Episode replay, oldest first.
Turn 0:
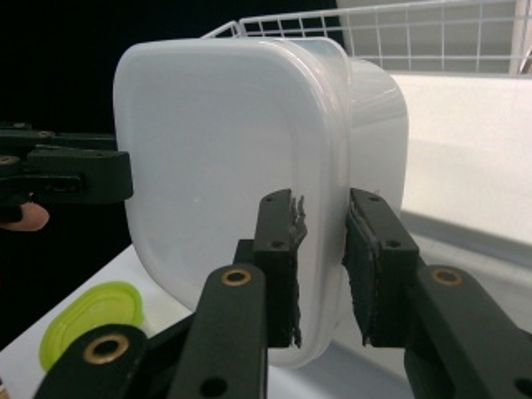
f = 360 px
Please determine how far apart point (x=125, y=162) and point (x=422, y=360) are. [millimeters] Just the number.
157
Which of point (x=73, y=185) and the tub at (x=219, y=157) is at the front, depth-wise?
tub at (x=219, y=157)
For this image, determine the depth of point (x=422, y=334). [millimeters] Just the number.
68
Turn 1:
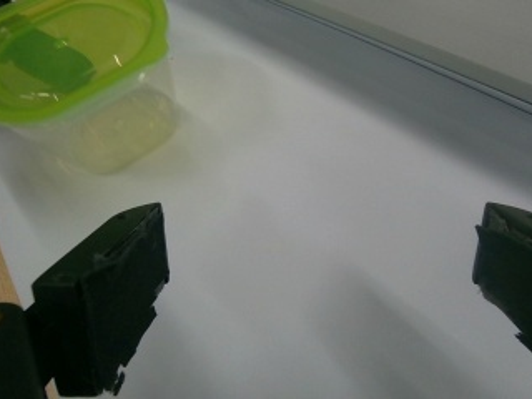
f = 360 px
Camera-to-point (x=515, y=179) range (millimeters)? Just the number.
157
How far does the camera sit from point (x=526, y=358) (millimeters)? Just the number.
119
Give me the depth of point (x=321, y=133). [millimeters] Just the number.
197
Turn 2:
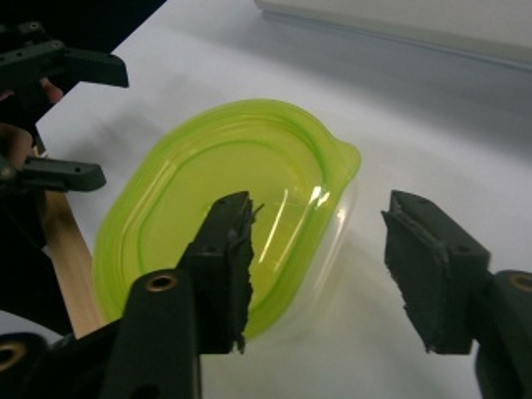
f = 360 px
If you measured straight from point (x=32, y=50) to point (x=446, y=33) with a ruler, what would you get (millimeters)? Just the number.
267
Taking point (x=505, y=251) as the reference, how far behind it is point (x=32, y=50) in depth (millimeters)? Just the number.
118
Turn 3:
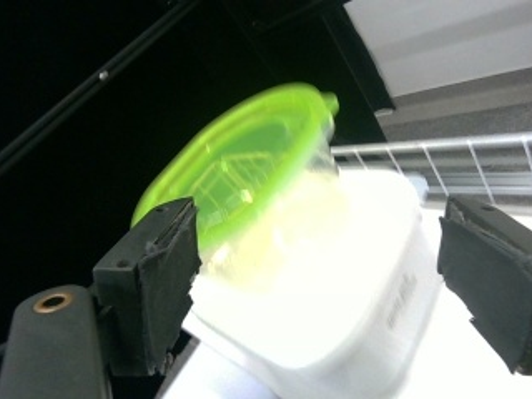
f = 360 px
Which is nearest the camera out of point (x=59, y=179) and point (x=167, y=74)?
point (x=59, y=179)
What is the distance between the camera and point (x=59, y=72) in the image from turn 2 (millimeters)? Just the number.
272
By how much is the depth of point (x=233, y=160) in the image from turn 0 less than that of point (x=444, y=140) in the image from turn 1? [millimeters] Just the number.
36
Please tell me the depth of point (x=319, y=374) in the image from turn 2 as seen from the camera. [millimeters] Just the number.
150
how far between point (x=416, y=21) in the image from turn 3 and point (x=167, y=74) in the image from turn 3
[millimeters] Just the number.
1116
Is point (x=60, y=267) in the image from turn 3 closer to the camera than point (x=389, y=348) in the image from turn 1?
Nope.
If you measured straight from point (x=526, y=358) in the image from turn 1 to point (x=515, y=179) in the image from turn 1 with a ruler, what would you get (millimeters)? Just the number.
78
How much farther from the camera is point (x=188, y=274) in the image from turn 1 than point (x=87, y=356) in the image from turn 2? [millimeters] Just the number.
102
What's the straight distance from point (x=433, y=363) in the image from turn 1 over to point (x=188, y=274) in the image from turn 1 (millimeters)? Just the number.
105
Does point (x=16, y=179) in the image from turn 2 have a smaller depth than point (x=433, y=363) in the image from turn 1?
Nope.
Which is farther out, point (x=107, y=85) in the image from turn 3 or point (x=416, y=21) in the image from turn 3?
point (x=416, y=21) in the image from turn 3
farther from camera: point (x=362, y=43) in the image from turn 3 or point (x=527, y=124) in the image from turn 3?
point (x=362, y=43) in the image from turn 3
